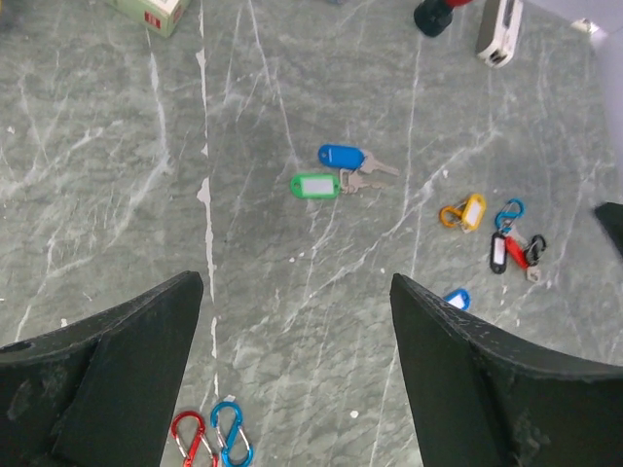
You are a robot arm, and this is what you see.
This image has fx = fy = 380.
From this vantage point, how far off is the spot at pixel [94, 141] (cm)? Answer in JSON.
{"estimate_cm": 28.4}

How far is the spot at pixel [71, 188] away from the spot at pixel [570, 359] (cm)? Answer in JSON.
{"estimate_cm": 30.5}

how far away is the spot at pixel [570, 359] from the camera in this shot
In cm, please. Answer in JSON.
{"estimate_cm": 7.0}

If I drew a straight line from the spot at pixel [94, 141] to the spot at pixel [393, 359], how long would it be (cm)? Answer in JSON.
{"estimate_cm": 31.2}

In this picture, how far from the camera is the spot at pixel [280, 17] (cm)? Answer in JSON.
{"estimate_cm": 36.9}

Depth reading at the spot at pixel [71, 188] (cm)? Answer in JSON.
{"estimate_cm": 27.3}

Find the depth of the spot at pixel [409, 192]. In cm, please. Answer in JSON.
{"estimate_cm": 39.7}

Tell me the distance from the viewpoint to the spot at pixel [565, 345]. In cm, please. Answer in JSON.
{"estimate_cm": 45.5}

